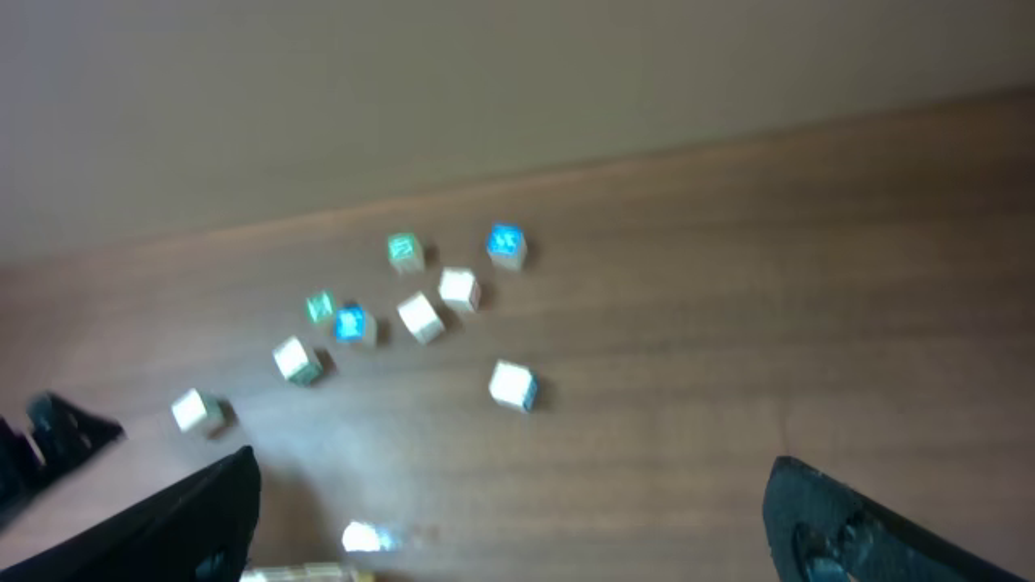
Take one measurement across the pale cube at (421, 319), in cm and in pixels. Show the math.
Actual span ~ 4.6 cm
Endpoints: (408, 299), (433, 337)
Span in pixels = sqrt((433 - 408)**2 + (337 - 299)**2) = 45 px
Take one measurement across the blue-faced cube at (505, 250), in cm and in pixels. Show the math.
Actual span ~ 4.6 cm
Endpoints: (503, 268), (510, 225)
Span in pixels = sqrt((510 - 503)**2 + (268 - 225)**2) = 44 px
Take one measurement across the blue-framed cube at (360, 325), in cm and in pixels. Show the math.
Actual span ~ 4.2 cm
Endpoints: (334, 322), (376, 327)
Span in pixels = sqrt((376 - 334)**2 + (327 - 322)**2) = 42 px
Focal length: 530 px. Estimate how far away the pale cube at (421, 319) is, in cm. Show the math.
Distance from the camera = focal length * actual span / span in pixels = 530 * 4.6 / 45 = 54.2 cm
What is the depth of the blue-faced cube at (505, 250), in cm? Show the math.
Distance from the camera = focal length * actual span / span in pixels = 530 * 4.6 / 44 = 55.4 cm
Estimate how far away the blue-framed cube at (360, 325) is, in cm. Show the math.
Distance from the camera = focal length * actual span / span in pixels = 530 * 4.2 / 42 = 53.0 cm
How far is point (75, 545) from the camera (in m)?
0.06
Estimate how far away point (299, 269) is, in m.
0.63
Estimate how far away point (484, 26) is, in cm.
45.6
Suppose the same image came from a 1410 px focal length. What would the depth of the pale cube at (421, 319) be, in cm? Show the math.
Distance from the camera = focal length * actual span / span in pixels = 1410 * 4.6 / 45 = 144.1 cm
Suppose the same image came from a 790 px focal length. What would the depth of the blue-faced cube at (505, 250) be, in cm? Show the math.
Distance from the camera = focal length * actual span / span in pixels = 790 * 4.6 / 44 = 82.6 cm
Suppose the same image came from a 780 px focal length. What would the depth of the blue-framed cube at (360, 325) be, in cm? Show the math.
Distance from the camera = focal length * actual span / span in pixels = 780 * 4.2 / 42 = 78.0 cm
